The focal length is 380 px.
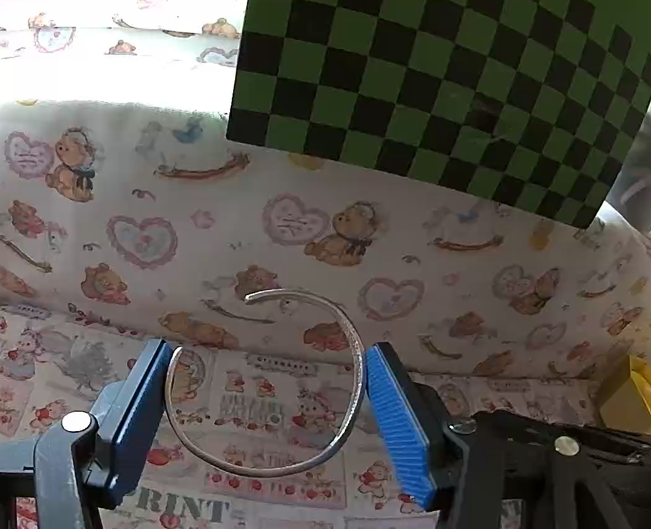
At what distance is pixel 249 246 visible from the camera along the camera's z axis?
17.8 centimetres

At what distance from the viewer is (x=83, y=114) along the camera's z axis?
0.431 feet

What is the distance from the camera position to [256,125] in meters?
0.12

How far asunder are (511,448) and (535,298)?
170mm

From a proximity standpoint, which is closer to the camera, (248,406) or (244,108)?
(244,108)

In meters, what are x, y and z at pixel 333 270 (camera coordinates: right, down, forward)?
(0.004, 0.003, 0.192)

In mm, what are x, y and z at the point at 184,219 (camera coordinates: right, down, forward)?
(-64, -20, 166)

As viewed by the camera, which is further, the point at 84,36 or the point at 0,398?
the point at 84,36

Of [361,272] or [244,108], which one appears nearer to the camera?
[244,108]

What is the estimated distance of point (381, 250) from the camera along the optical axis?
187mm

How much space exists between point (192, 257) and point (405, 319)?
0.409 ft

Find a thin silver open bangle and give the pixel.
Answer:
(267, 466)

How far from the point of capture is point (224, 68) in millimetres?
202

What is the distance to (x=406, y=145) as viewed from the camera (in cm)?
13.0

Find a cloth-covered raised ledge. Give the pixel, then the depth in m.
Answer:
[205, 207], 0.163 m

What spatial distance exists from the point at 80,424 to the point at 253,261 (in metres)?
0.12

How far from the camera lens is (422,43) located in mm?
106

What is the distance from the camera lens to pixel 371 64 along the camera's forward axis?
0.11 meters

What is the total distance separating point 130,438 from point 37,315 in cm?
18.4
